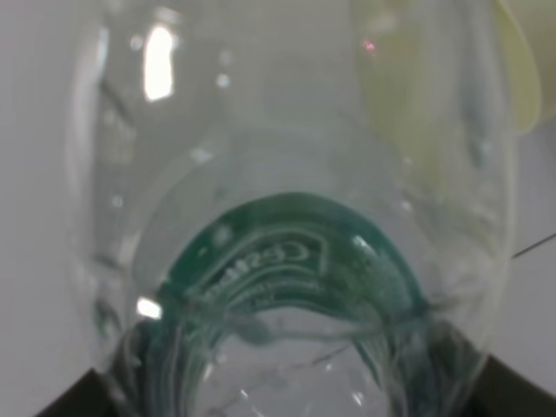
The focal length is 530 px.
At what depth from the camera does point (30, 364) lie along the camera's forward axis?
1.044 feet

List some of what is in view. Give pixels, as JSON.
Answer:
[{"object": "green label", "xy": [287, 235]}]
